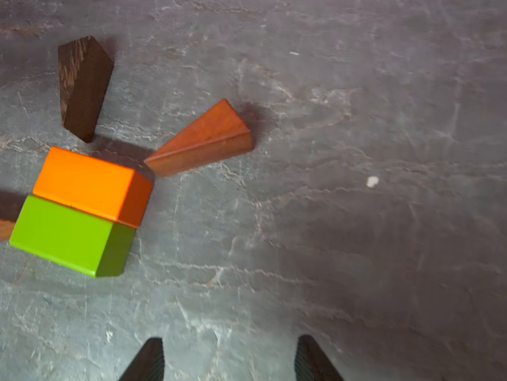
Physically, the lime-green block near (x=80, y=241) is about 6.7cm in length.
